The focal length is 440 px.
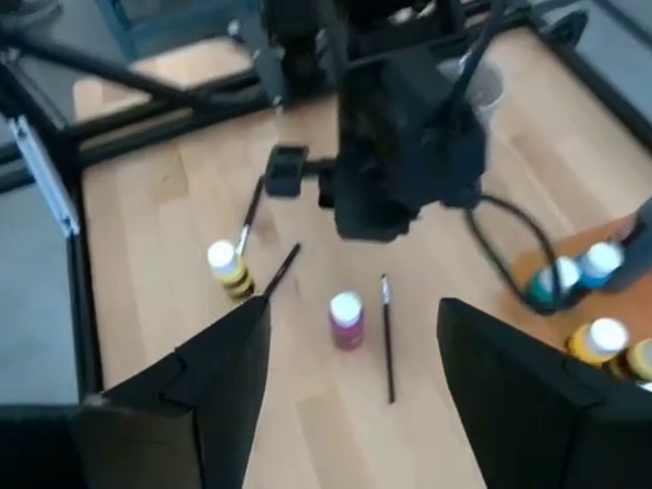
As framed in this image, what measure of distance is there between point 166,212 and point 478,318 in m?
0.548

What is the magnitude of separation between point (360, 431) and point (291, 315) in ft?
0.464

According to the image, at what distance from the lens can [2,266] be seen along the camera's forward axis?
4.989 ft

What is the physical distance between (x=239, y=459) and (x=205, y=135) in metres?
0.613

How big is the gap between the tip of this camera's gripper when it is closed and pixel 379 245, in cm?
42.8

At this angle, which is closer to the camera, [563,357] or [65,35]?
[563,357]

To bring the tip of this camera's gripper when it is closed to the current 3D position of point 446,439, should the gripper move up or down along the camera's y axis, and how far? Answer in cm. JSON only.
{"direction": "down", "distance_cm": 17.1}

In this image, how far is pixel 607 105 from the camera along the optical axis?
23.79 inches

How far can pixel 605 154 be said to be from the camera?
1.877ft

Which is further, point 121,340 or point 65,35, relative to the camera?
point 65,35

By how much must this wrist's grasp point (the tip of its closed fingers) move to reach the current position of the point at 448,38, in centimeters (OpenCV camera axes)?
(6.3, -13.7, 14.5)

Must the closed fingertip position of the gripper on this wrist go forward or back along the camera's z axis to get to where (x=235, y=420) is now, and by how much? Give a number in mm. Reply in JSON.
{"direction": "back", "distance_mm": 33}

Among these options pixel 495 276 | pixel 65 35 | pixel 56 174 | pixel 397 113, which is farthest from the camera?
pixel 65 35

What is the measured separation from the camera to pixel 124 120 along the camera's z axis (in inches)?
25.18

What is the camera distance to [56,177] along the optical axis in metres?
0.565

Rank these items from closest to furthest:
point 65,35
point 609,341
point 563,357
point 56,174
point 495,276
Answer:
point 563,357, point 609,341, point 495,276, point 56,174, point 65,35

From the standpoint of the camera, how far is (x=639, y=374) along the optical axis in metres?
0.384

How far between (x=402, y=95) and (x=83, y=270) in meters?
0.472

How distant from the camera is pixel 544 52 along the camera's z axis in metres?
0.668

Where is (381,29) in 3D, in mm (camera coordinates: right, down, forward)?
(32, -124, 253)

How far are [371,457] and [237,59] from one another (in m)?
0.611

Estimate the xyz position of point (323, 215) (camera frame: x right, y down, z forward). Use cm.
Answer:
(-0.3, -3.7, 55.8)

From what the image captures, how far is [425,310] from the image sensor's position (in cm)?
49.1

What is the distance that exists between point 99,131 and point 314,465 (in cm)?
53.9

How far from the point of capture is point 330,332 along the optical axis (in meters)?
0.487

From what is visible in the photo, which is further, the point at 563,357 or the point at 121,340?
the point at 121,340

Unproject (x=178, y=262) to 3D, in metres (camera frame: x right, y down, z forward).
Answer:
(-0.182, 0.022, 0.542)
